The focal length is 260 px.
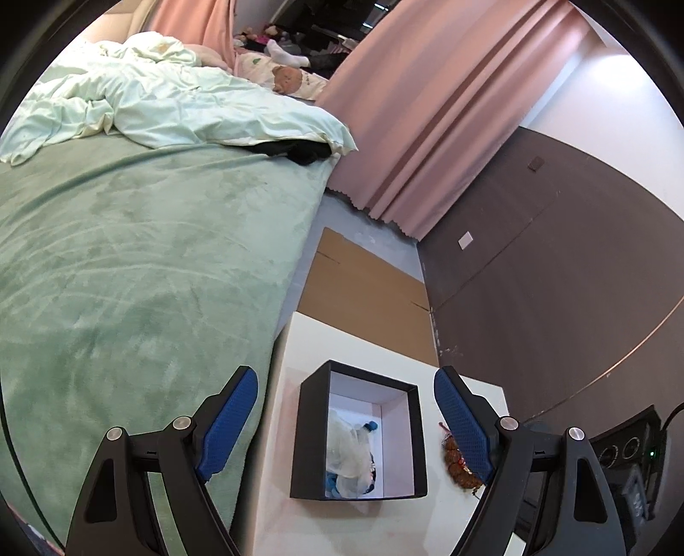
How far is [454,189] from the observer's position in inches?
57.26

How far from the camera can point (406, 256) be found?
165.5 centimetres

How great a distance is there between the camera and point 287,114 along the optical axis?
0.566m

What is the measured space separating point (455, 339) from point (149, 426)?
1.175 m

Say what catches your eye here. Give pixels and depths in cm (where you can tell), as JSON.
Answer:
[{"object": "whitish pouch", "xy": [346, 449], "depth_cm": 19.9}, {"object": "pale duvet", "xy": [171, 107], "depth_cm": 35.3}, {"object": "black open box", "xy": [309, 436], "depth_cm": 18.9}, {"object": "white table", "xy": [308, 342], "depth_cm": 29.0}, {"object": "green cover", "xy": [128, 278], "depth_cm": 20.4}, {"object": "power strip", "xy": [624, 445]}]

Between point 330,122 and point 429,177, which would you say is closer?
point 330,122

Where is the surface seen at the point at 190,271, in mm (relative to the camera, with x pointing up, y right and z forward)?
(29, -171, 257)

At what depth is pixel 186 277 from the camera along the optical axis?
0.816 ft

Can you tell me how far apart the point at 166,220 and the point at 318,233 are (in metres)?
1.039

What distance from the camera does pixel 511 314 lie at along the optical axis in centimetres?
87.9

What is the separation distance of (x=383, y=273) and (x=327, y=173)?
758 millimetres

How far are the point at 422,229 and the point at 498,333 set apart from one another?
3.298ft

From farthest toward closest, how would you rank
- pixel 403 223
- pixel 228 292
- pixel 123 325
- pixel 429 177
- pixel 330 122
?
pixel 403 223 > pixel 429 177 > pixel 330 122 > pixel 228 292 > pixel 123 325

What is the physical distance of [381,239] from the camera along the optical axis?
1616 millimetres

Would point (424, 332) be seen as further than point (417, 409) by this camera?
Yes

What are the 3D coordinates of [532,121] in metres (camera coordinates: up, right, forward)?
(1.150, 1.233, 1.083)

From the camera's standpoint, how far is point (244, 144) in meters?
0.489

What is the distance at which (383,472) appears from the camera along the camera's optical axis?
22.7cm
